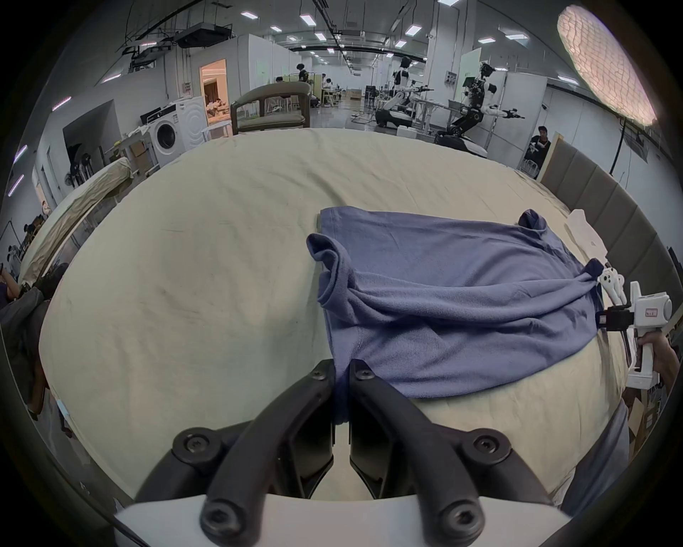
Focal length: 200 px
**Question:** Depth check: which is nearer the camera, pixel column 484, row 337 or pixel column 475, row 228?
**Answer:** pixel column 484, row 337

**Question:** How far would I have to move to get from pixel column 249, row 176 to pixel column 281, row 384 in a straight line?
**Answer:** 43 cm

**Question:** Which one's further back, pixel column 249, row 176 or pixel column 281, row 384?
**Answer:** pixel column 249, row 176

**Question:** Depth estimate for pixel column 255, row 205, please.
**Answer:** 32 cm

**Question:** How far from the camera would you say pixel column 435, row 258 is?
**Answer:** 23 cm

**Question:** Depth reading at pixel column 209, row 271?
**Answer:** 22 cm

